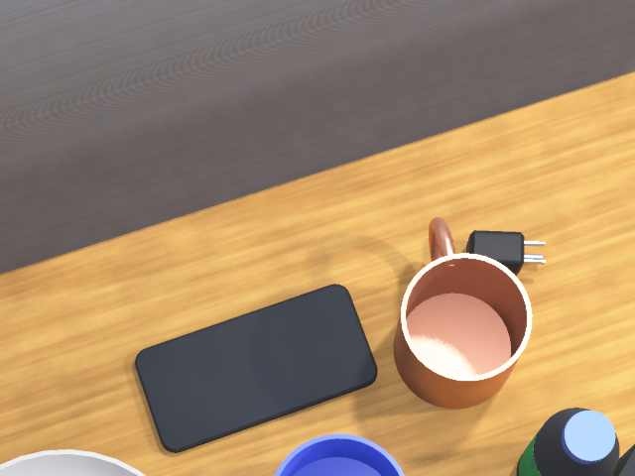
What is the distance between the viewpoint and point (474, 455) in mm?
1210

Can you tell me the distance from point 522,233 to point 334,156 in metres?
0.918

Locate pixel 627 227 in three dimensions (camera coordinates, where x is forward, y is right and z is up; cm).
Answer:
(125.5, 21.5, 0.7)

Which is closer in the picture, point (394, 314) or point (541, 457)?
point (541, 457)

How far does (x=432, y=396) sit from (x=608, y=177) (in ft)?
0.681

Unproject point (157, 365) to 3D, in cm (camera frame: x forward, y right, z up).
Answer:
(121.6, -10.8, -8.6)

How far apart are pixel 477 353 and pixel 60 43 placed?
0.556 metres

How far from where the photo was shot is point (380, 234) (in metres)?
1.252

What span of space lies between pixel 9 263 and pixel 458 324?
3.312ft

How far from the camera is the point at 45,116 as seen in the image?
5.707 feet

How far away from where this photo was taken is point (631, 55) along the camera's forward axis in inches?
85.52

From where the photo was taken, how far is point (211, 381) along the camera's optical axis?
1.214 m

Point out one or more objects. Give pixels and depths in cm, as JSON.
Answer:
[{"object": "phone", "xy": [255, 368], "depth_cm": 121.6}, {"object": "bottle", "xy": [571, 446], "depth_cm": 105.8}]

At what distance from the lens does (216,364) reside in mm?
1217

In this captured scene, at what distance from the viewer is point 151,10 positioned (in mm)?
1591

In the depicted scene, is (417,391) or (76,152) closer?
(417,391)

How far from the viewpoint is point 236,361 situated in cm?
121.8

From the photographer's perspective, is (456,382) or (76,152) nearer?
(456,382)
